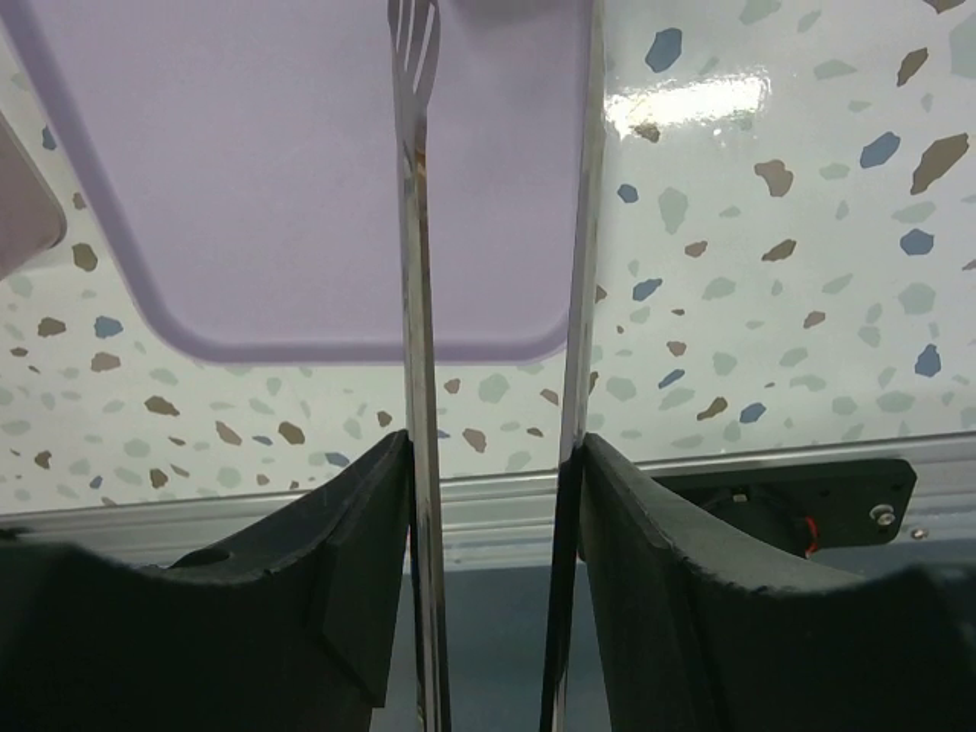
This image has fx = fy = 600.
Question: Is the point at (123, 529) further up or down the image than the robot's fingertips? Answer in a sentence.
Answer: In the image, the point at (123, 529) appears further down.

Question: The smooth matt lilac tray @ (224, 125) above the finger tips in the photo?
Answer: Yes.

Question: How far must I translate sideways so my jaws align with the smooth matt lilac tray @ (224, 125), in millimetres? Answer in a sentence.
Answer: For the fingers to line up with the smooth matt lilac tray @ (224, 125), the hand should shift 114 mm left.

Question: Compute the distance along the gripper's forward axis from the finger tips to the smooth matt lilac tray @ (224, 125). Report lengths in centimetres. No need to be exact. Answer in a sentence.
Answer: Depth-wise, along the approach, the smooth matt lilac tray @ (224, 125) lies in front of the fingers by 16 cm.

